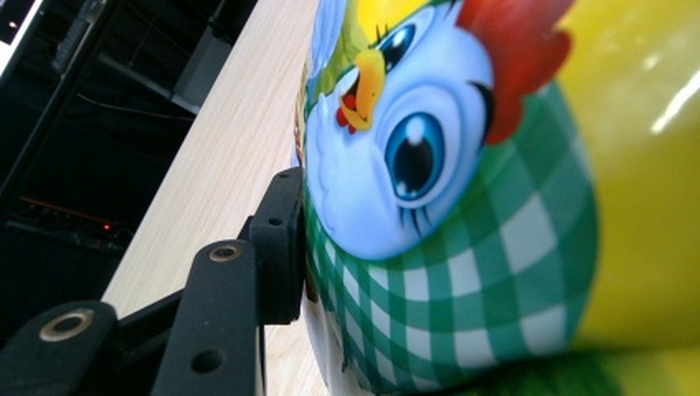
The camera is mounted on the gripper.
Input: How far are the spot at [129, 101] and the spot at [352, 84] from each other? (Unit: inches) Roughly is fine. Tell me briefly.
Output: From the spot at [129, 101] to the spot at [352, 84] it is 72 in.
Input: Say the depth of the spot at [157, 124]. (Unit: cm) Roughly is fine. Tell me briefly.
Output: The depth of the spot at [157, 124] is 167 cm.
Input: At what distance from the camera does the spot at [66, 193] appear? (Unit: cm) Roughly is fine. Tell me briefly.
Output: In camera coordinates, the spot at [66, 193] has a depth of 153 cm.
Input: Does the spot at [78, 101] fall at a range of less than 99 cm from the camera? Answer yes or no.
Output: No.
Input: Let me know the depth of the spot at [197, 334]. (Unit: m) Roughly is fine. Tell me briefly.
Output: The spot at [197, 334] lies at roughly 0.06 m from the camera.
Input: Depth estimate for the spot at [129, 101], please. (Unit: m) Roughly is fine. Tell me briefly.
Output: The spot at [129, 101] sits 1.56 m from the camera.
